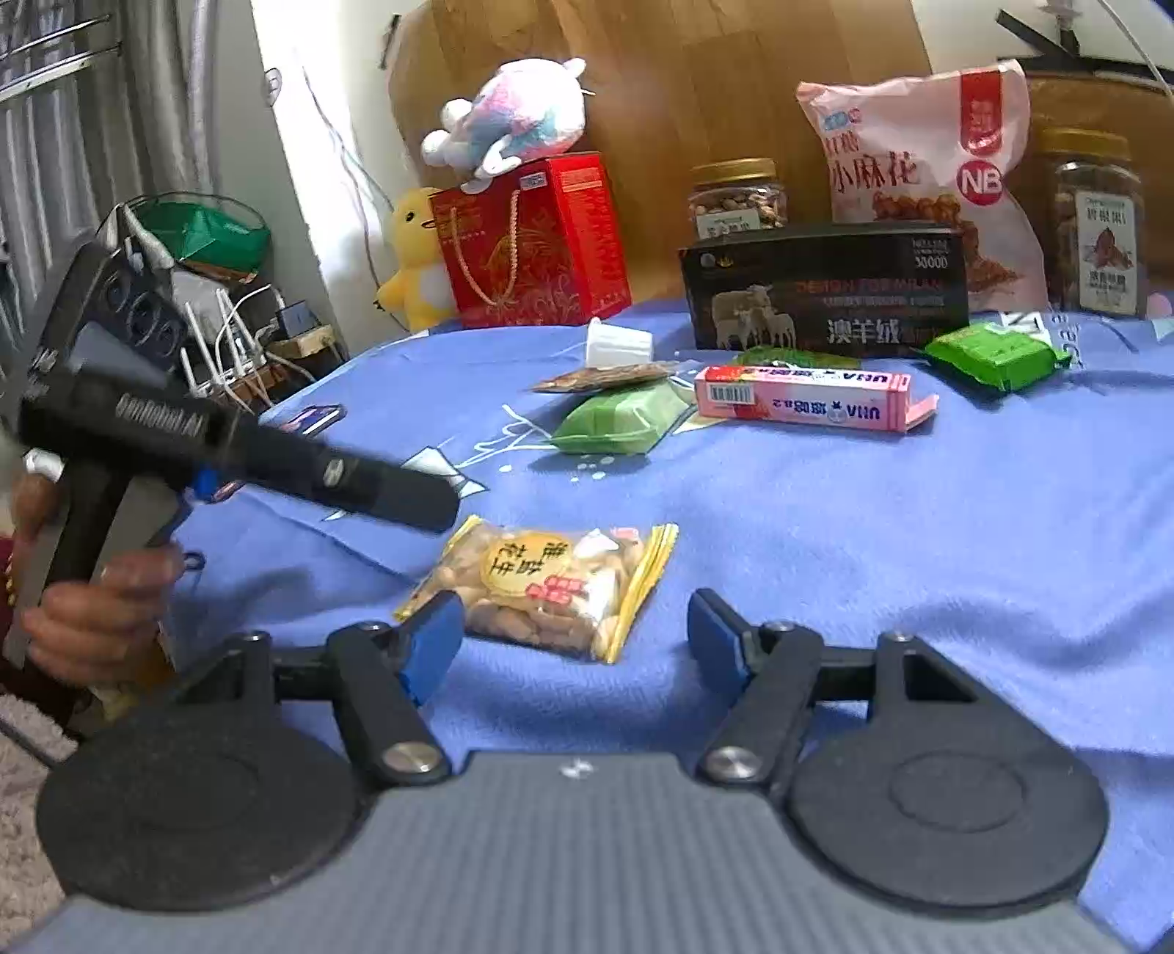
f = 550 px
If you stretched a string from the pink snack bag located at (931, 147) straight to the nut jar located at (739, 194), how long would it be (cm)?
Around 19.6cm
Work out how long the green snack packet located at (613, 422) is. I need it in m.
Around 0.084m
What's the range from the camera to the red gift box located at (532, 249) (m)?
Around 0.582m
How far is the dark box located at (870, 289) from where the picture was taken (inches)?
Around 11.9in
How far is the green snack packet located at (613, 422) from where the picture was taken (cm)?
Around 28.1cm
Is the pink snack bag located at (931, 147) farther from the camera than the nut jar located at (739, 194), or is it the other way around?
The nut jar
